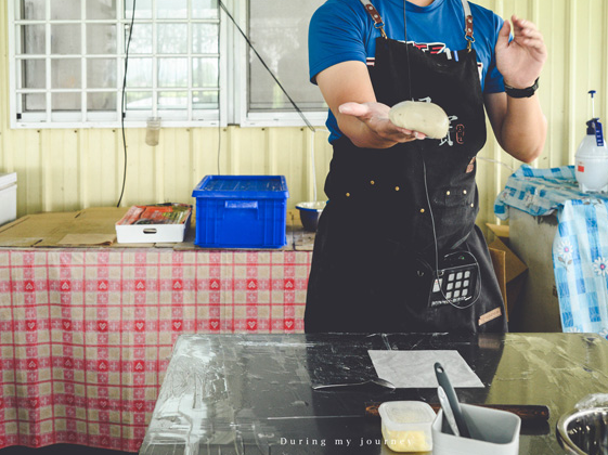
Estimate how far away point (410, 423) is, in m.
0.929
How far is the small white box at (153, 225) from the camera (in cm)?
277.9
